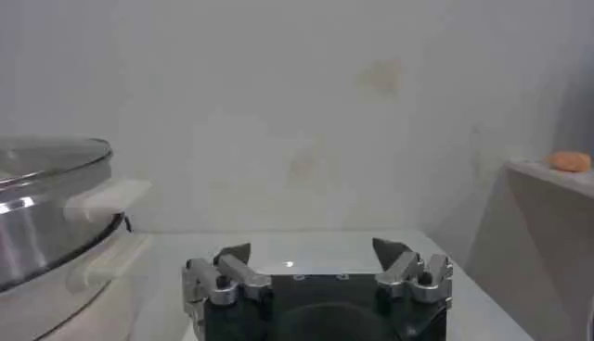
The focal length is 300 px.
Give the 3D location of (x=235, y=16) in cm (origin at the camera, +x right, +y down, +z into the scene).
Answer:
(-11.3, -28.0, 53.0)

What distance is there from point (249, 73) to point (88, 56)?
0.273 metres

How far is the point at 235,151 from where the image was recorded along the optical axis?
565 millimetres

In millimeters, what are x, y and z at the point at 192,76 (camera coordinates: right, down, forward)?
(-193, -178, 545)

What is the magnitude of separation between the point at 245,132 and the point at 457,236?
45.9 cm

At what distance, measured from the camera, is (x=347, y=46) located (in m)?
0.538

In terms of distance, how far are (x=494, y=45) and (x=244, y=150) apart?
0.479m

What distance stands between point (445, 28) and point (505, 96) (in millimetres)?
165

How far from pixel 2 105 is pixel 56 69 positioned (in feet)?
0.330

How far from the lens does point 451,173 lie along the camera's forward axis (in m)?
0.566

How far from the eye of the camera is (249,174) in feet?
1.878

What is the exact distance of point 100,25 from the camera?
1.682 feet

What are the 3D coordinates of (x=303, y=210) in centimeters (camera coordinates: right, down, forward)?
(0.9, 6.8, 57.9)

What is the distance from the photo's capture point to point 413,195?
57.4 centimetres

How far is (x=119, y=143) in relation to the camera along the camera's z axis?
0.534 m

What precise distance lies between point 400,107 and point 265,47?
269 mm

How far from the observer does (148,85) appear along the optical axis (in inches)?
21.31

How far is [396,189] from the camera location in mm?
578
